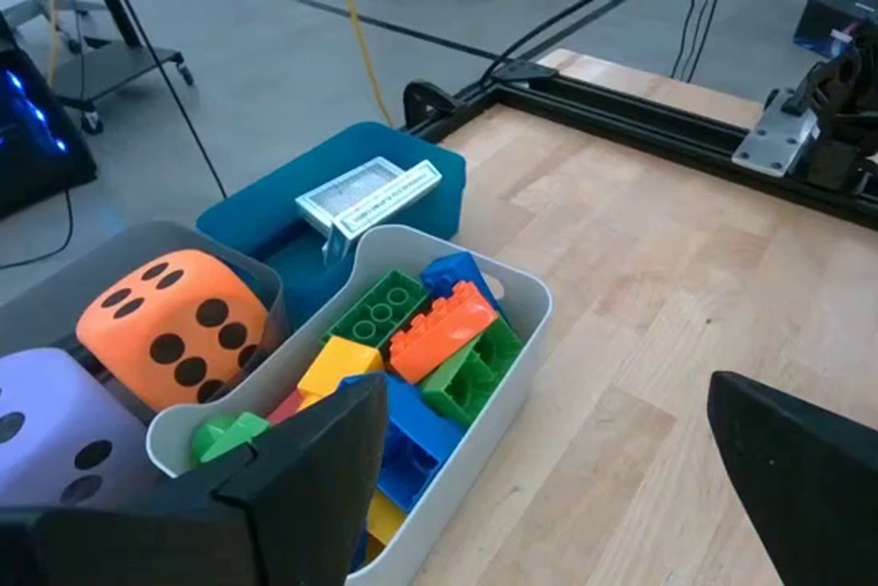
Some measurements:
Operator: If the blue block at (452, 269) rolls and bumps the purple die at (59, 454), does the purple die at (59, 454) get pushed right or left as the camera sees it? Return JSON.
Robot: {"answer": "left"}
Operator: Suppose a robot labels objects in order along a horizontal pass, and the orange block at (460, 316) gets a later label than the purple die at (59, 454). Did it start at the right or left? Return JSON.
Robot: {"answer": "left"}
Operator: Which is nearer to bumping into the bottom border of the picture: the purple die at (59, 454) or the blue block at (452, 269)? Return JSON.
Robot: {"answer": "the purple die"}
